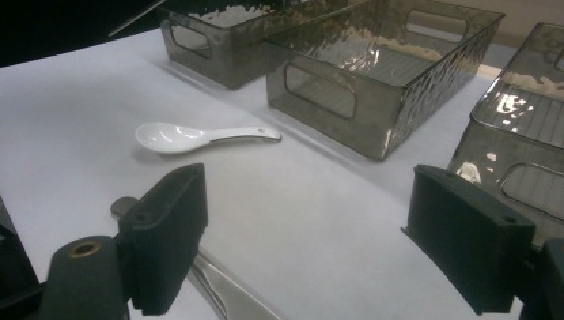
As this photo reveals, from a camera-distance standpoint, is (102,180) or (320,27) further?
(320,27)

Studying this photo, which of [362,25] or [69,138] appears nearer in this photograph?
[69,138]

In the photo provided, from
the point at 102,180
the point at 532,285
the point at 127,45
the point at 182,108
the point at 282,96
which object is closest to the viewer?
the point at 532,285

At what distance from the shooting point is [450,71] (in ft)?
0.97

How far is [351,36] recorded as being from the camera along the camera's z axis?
0.41 m

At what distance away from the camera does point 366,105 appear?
9.55 inches

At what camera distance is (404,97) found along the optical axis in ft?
0.75

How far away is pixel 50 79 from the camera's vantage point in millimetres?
390

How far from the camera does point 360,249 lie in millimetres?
206

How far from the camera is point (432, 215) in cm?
8.9

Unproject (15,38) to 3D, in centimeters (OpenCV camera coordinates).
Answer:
(-52.1, -23.7, 57.4)

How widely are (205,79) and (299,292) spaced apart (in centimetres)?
30.3

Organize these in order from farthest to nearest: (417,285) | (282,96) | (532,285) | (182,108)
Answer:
(182,108), (282,96), (417,285), (532,285)

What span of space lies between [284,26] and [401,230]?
0.29m

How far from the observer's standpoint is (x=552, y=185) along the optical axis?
8.20 inches

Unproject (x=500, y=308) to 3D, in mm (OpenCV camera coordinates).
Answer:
(53, 36, 71)

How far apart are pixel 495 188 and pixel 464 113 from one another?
0.16 metres

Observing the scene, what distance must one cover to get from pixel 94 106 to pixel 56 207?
0.503 ft

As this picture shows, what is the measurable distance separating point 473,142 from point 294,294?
15.2 centimetres

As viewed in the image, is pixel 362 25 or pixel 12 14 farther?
pixel 12 14

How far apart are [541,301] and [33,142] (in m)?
0.39

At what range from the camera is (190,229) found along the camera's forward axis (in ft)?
0.27

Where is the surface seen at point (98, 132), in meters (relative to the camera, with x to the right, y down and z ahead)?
(-0.193, -0.029, 0.308)
